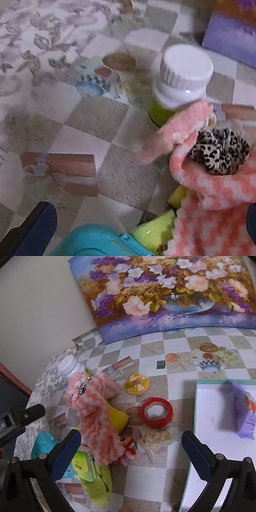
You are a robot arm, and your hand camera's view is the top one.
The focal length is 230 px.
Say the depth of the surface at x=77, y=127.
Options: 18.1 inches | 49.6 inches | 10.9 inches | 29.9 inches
10.9 inches
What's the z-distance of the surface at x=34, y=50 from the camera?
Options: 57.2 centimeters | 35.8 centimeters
35.8 centimeters
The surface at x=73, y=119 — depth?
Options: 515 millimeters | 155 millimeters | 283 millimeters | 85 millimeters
283 millimeters
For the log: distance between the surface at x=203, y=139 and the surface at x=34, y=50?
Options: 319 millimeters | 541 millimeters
319 millimeters
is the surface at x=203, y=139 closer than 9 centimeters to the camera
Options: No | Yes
No
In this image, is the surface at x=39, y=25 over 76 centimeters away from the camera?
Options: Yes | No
No
